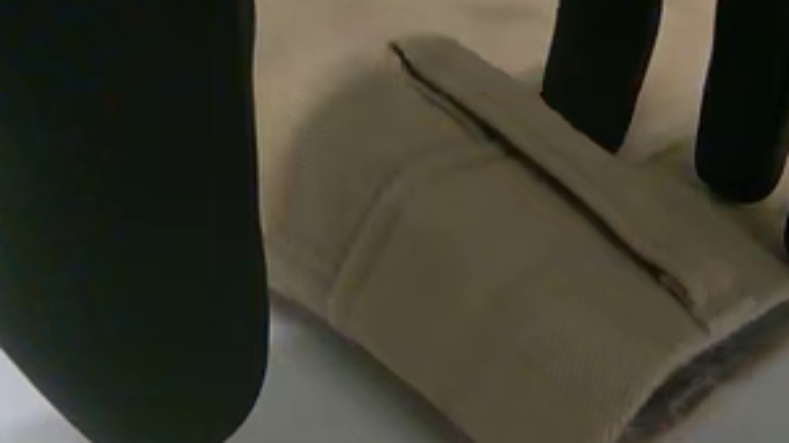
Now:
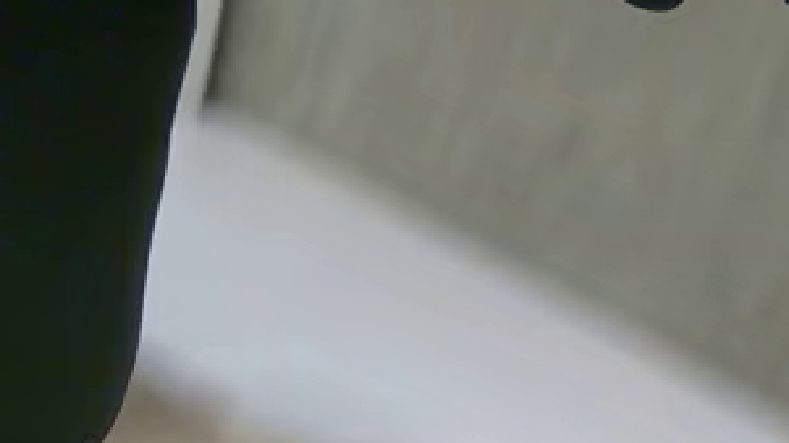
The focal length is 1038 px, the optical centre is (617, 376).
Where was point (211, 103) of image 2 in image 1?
out of view
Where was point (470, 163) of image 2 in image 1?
out of view
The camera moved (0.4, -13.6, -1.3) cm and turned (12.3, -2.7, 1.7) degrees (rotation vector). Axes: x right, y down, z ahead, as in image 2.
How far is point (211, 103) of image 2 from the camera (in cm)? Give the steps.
Same point in image 1: out of view, so can't triangulate
Estimated depth ≈ 87.9 cm
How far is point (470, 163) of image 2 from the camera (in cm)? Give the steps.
Same point in image 1: out of view, so can't triangulate
Estimated depth ≈ 74.9 cm
